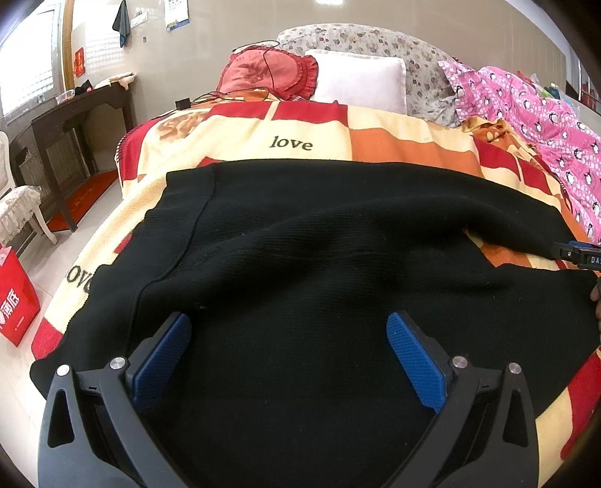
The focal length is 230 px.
**whether the red cushion is farther from the viewer than pixel x=151, y=346
(Y/N)**
Y.

**Which sits closer to the camera, pixel x=250, y=91 or pixel x=244, y=329, in this frame?**
pixel x=244, y=329

